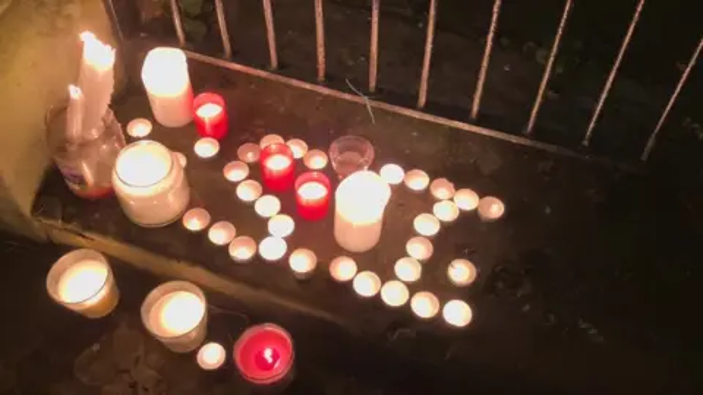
Query: Along the optical axis, what's the offset from the lit candle at (361, 211) to point (344, 100), in m? Number only.
Result: 0.24
Query: From where this photo was taken, how far away is the white wax candle at (169, 87), in m? Number only.
Result: 1.56
Query: Where along the depth axis is the glass votive holder at (84, 284), counting from the camera, in m? Number only.
Result: 1.49
Query: For the log: distance between the red glass candle holder at (312, 195) and the lit candle at (361, 211), in m? Number only.
Result: 0.11
Query: Please tell me the depth of the red glass candle holder at (312, 195) as seen from the camera. Use m. Number only.
Result: 1.50
Query: Determine whether the red candle in glass at (264, 354) is positioned at a distance of less than 0.7 m from the camera.
Result: No.
